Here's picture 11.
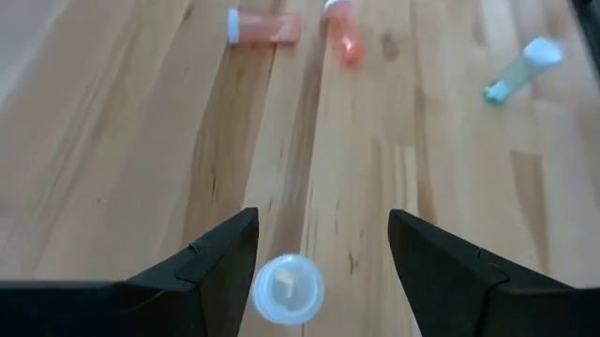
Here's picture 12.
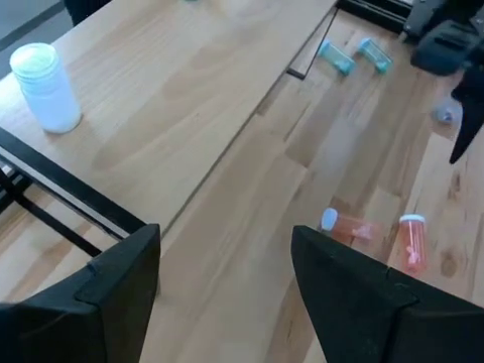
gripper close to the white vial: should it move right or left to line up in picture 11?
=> right
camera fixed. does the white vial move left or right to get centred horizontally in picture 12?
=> right
